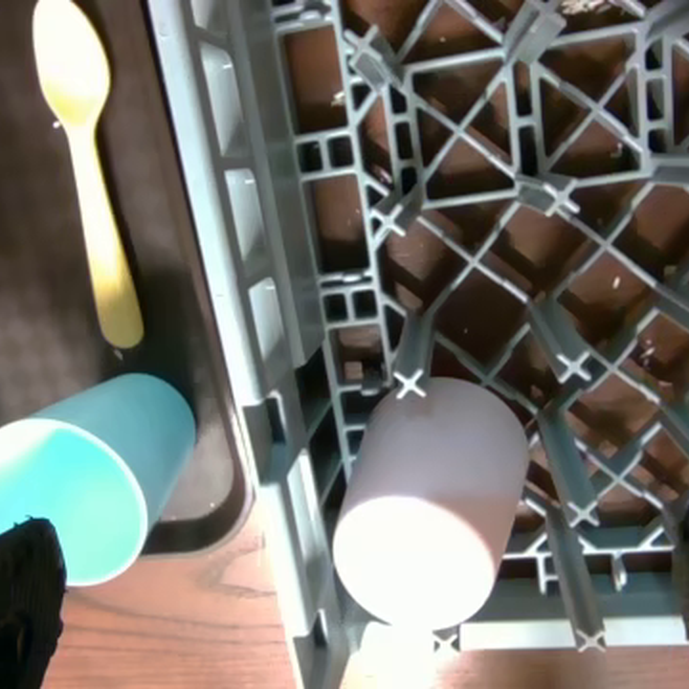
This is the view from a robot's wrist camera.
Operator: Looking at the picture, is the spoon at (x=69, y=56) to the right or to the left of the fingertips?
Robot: left
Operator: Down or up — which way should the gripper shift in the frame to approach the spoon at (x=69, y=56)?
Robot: up
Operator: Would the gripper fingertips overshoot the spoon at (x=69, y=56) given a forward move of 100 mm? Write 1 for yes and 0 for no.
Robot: 0
